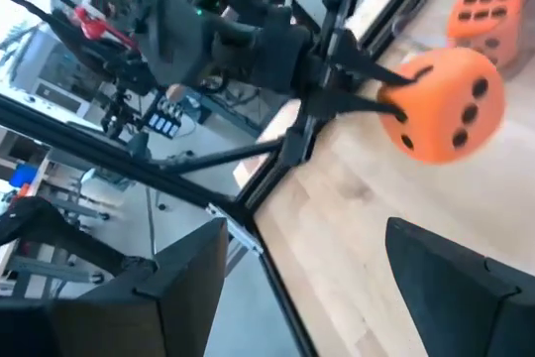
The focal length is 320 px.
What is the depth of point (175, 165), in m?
0.620
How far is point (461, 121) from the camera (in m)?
0.280
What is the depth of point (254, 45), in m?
0.283
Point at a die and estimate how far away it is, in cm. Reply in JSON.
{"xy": [448, 119], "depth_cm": 27.7}
